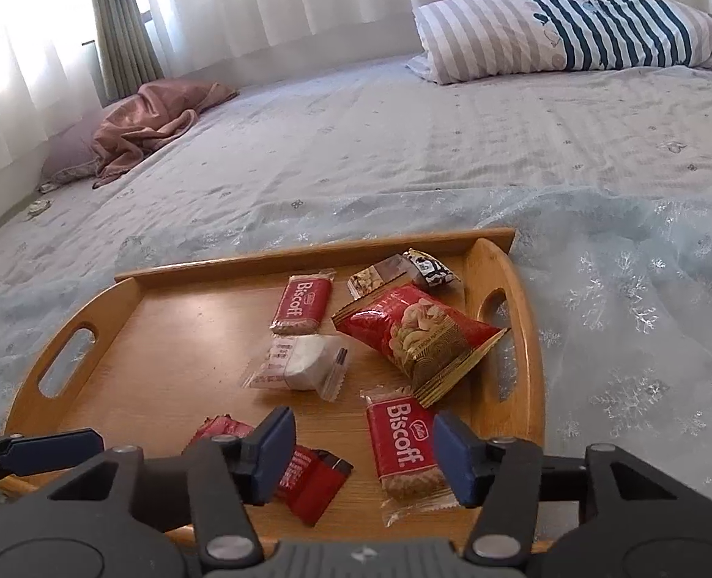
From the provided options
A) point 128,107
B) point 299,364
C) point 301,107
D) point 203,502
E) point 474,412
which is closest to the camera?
point 203,502

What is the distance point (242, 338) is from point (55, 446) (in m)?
0.16

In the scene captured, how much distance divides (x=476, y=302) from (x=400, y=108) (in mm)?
612

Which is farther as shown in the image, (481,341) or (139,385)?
(139,385)

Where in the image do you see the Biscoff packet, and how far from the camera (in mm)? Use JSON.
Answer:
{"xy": [405, 449], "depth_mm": 205}

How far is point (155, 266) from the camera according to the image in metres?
0.44

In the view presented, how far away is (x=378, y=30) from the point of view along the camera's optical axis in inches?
52.43

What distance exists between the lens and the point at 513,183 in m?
0.43

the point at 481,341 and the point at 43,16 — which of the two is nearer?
the point at 481,341

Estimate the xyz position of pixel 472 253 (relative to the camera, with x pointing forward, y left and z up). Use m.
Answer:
(0.323, -0.084, 0.026)

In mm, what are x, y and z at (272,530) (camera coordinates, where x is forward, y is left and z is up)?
(190, 40, -112)

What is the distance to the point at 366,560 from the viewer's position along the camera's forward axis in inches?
2.05

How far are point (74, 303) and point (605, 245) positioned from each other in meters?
0.48

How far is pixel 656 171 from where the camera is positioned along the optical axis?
41.5 cm

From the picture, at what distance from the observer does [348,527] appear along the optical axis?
0.18 m

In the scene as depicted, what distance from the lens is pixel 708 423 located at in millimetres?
172

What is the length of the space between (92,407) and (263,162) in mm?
482

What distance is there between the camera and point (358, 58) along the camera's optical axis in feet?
4.60
